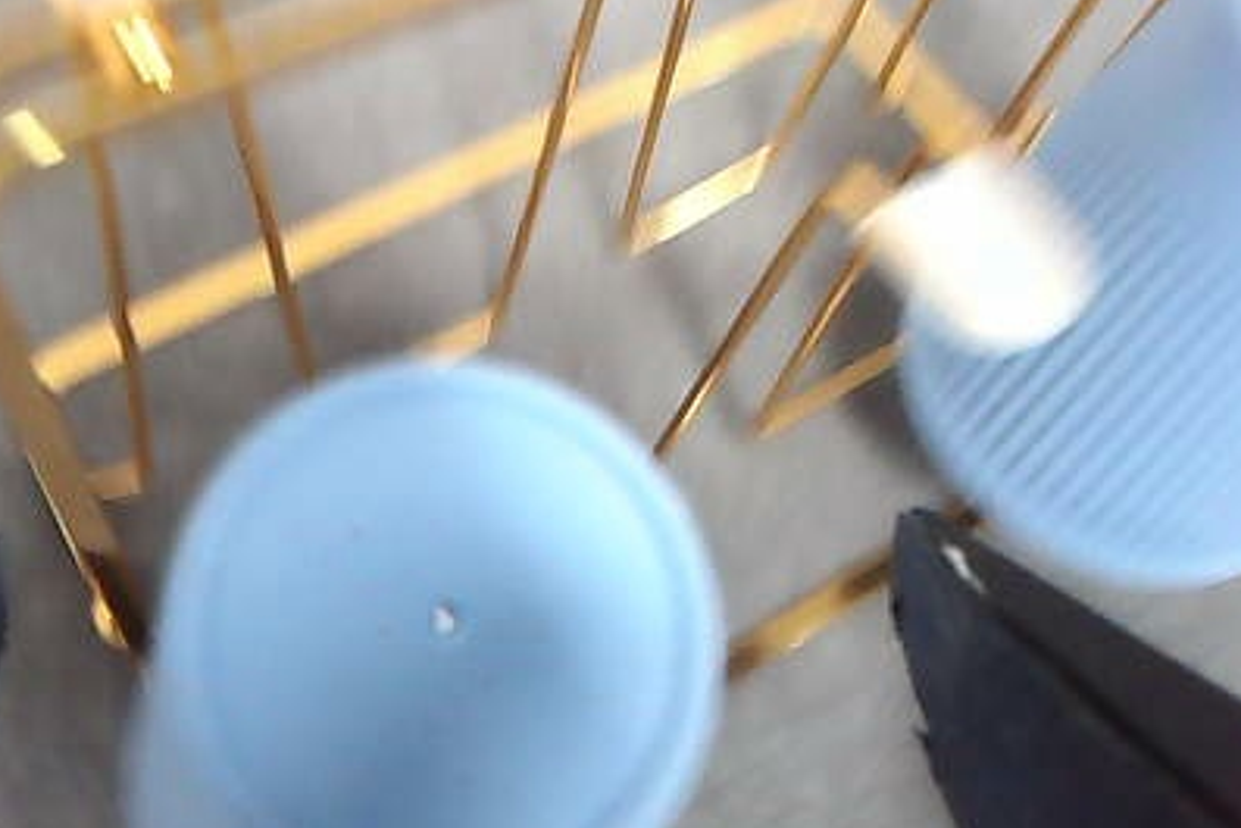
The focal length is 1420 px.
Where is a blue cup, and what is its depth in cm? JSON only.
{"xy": [423, 720], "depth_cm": 14.0}
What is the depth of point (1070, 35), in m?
0.34
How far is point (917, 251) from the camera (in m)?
0.17
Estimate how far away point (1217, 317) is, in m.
0.21
